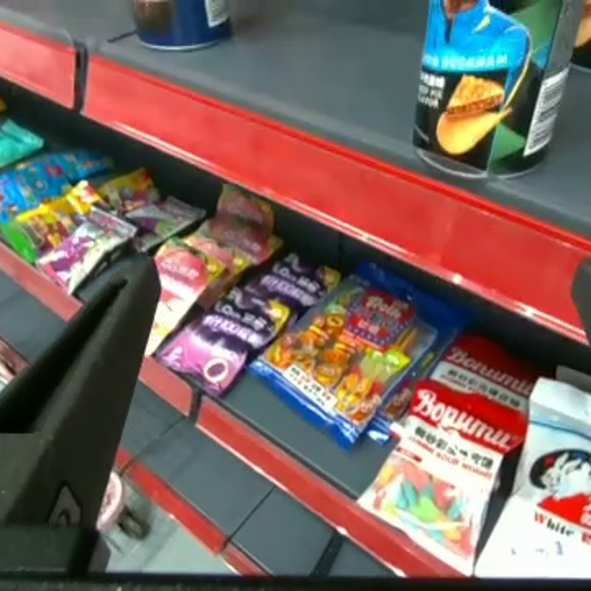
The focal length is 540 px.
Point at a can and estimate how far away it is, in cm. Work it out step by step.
Pixel: (496, 51)
Opposite edges: (421, 75), (561, 93)
Span in the image = √((561 - 421)² + (93 - 75)²) = 141 px
True span ≈ 5.9 cm
Distance from the camera = focal length · true span / span in the image = 540 · 5.9 / 141 = 22.6 cm
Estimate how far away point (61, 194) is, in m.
0.960
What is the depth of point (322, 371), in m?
0.650
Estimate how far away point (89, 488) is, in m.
0.089
